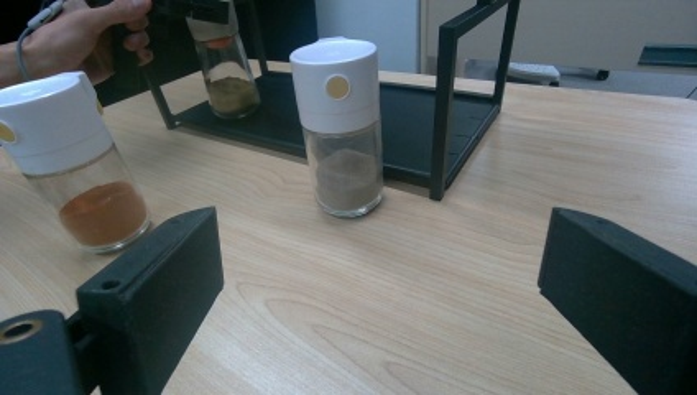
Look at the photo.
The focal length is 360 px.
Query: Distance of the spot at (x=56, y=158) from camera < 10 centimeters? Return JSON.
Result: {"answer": false}
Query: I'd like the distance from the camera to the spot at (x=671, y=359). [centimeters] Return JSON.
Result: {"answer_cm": 6.3}
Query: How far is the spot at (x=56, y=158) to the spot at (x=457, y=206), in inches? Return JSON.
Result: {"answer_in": 12.0}
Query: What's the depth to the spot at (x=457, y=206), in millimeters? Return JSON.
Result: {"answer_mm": 311}
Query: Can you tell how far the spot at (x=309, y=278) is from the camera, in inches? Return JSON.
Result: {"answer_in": 10.2}
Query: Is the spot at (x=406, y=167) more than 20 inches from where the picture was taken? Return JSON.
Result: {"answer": false}
